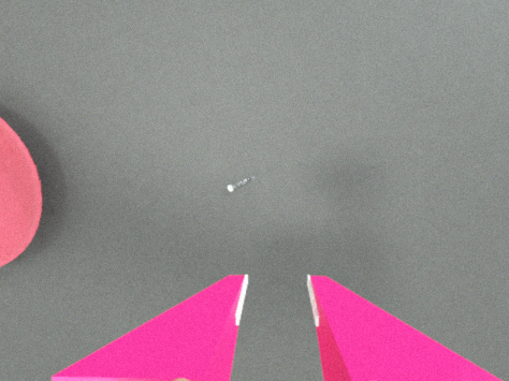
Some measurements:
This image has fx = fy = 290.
**What is the remaining forward travel for the fingers to reach the bolt? No need to be exact.**
Around 102 millimeters to go.

**How far off are the gripper fingertips from pixel <202, 240>? No need to be exact.**
Approximately 125 millimeters.

**Along the gripper's pointing direction, would pixel <78, 247> lie beyond a 50 millimeters advance? Return a boolean.**
true

**To reach pixel <428, 70>, how far do I go left or right, up or down, forward or back? No need to be exact.**
Shift 109 millimeters right, 111 millimeters up and 107 millimeters forward.

**Aligning with the bolt. Lateral correction? Vertical correction? No need to be exact.**
30 millimeters left and 28 millimeters up, then it's aligned.

**Is the target, pixel <78, 247>, left or right of where the fingers are?**
Going by the photo, left.

